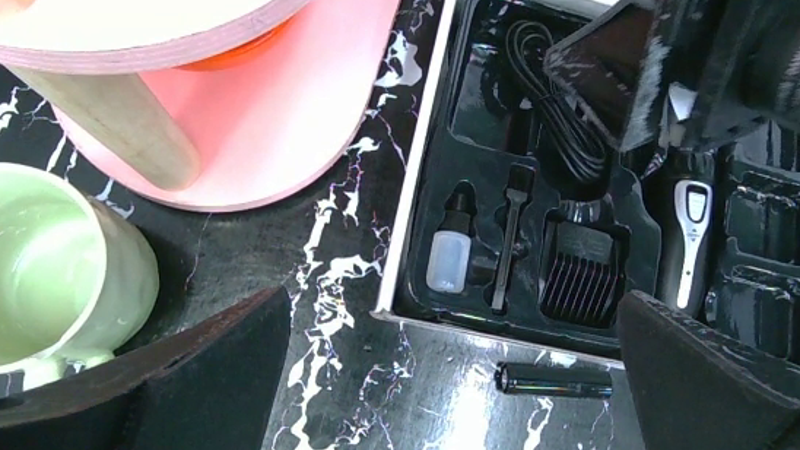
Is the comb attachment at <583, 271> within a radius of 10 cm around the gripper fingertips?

No

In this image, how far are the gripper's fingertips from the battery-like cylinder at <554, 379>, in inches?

8.5 in

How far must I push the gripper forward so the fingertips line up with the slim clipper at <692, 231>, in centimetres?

13.4 cm

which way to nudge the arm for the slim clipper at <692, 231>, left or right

Right

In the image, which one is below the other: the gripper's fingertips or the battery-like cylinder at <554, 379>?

The battery-like cylinder at <554, 379>

